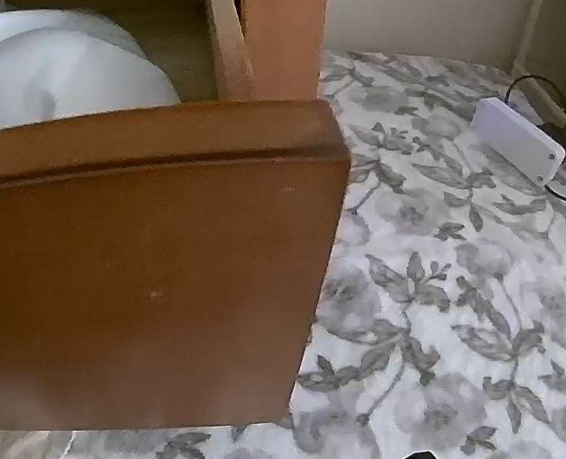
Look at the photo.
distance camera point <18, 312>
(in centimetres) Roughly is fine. 11
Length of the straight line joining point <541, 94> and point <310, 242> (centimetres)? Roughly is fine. 69
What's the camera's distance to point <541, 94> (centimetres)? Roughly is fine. 62
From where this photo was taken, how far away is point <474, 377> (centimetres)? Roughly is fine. 34
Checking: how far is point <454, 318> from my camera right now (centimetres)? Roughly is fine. 38
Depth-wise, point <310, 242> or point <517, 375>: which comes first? point <310, 242>
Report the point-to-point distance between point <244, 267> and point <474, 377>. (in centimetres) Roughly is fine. 31
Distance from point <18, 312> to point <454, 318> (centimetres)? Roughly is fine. 35
